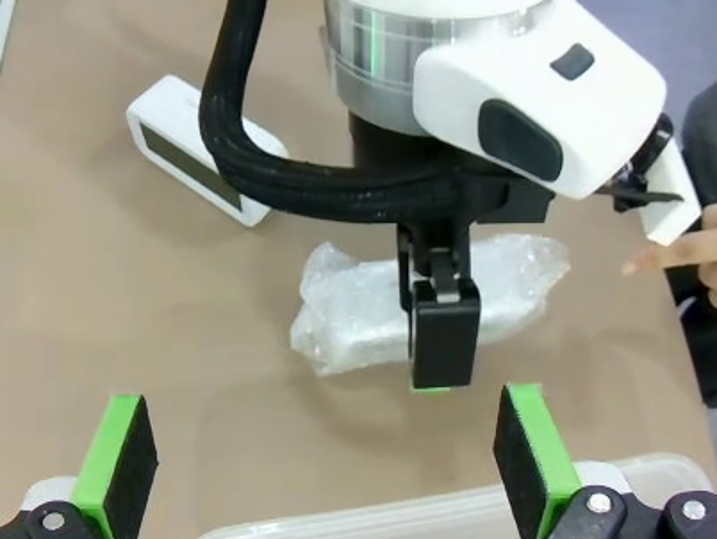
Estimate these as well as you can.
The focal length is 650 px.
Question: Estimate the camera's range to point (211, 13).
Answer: 62.2 cm

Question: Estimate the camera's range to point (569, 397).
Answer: 48.1 cm

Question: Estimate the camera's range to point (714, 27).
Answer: 196.1 cm

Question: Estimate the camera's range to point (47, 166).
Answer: 54.0 cm

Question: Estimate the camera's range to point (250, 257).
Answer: 51.6 cm

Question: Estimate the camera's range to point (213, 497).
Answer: 43.8 cm

